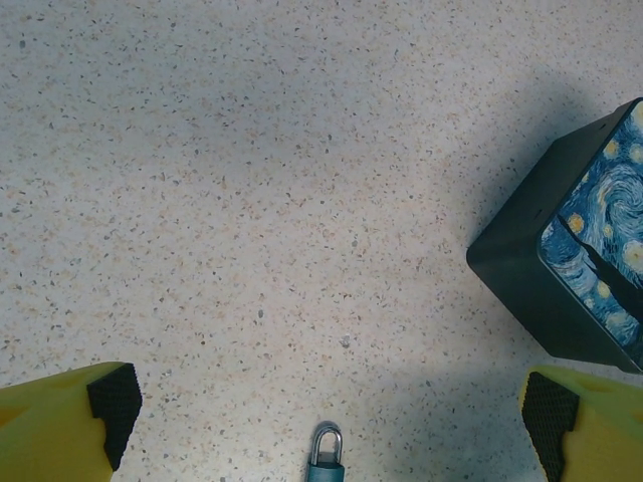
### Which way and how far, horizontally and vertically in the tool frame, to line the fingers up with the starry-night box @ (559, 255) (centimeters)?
In the gripper's frame, pointing the fingers straight at the starry-night box @ (559, 255) calls for a shift of 14.8 cm to the right and 4.9 cm down.

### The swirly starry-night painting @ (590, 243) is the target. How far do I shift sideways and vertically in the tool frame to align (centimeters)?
You'd move 17.5 cm to the right and 4.6 cm down.

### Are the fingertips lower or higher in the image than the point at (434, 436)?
The fingertips are higher in the image.

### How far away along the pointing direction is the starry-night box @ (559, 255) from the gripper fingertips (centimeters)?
Around 15.3 cm to go.

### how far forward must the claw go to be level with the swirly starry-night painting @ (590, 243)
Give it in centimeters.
Around 16.5 cm to go.

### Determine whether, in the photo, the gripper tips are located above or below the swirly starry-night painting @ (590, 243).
In the photo, the gripper tips are below the swirly starry-night painting @ (590, 243).

